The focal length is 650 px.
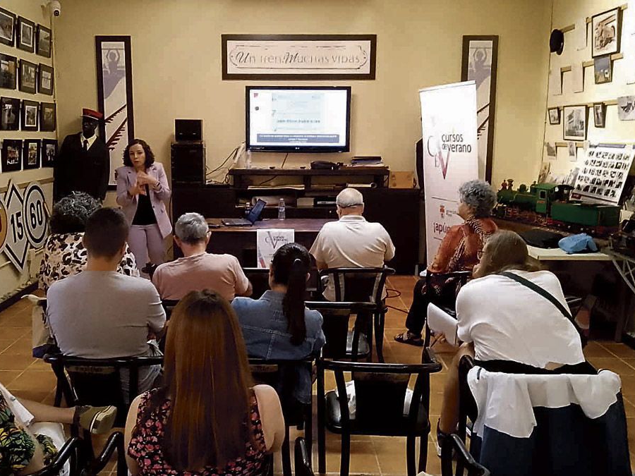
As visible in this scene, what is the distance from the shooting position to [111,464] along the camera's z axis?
10.0ft

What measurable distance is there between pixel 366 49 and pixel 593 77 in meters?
2.29

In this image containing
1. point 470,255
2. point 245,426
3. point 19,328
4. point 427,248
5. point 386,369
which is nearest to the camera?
point 245,426

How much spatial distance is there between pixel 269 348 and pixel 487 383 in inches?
35.3

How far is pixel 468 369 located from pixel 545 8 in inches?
224

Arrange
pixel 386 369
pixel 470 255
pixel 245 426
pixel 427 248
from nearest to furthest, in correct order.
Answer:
1. pixel 245 426
2. pixel 386 369
3. pixel 470 255
4. pixel 427 248

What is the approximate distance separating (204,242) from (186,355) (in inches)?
72.9

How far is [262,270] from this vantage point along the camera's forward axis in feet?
12.4

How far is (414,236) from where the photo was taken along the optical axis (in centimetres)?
696

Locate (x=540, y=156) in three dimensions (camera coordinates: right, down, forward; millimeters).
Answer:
(2396, -880, 7171)

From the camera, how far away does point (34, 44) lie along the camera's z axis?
6.26 m

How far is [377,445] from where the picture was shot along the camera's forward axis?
131 inches

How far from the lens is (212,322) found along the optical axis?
166 cm

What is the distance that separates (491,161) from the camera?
23.9ft

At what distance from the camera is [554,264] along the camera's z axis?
16.7 feet

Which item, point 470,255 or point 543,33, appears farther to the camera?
point 543,33

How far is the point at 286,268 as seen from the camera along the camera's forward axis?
278cm

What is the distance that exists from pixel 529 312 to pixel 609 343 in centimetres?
286

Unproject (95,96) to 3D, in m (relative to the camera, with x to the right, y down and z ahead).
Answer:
(-2.41, -1.53, 6.95)

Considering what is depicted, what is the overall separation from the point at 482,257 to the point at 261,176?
442 centimetres

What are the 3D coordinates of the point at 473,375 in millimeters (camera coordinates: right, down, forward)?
(560, 497, 2392)

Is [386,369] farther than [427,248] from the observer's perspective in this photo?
No
